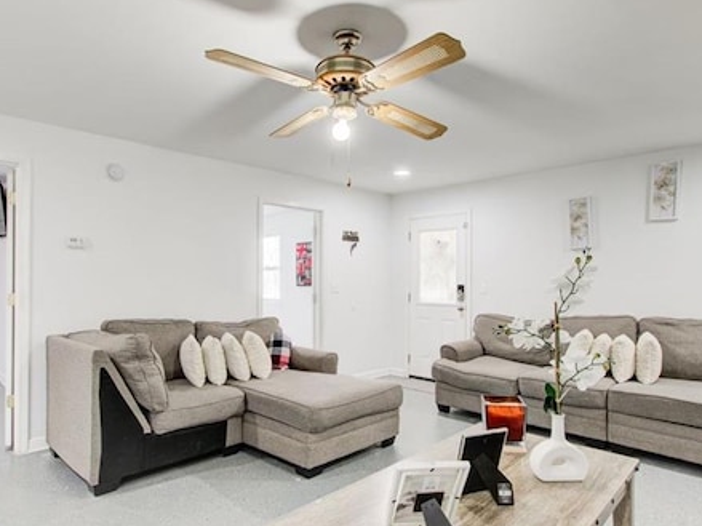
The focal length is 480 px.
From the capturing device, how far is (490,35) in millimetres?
2252

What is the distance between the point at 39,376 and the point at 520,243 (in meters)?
4.54

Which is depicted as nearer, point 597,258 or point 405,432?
point 405,432

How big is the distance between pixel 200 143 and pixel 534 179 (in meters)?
3.35

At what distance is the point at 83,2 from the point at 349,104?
46.4 inches

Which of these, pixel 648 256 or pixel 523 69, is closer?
pixel 523 69

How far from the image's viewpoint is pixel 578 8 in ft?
6.67

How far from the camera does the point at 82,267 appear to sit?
359cm

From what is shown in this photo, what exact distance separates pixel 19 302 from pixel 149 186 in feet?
4.36

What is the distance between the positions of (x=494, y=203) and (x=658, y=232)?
5.25 ft

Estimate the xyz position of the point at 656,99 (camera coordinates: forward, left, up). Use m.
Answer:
(3.07, -1.91, 1.01)

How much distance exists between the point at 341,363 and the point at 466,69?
379 centimetres

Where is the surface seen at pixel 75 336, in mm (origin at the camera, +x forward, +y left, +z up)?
(3288, 1939, -522)

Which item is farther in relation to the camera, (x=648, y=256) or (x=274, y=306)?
(x=274, y=306)

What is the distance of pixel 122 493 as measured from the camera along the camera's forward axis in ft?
8.88

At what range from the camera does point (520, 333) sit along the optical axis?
6.05ft

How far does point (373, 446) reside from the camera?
3.51 metres

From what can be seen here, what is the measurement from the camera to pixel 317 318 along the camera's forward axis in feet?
17.6

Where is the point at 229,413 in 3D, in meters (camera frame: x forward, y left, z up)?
(3.19, 0.83, -1.03)

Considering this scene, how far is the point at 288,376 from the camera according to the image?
12.1ft

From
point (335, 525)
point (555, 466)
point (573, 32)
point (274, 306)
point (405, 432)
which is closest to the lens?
point (335, 525)

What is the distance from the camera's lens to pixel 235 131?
3.64m

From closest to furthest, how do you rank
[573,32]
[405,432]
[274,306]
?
[573,32]
[405,432]
[274,306]
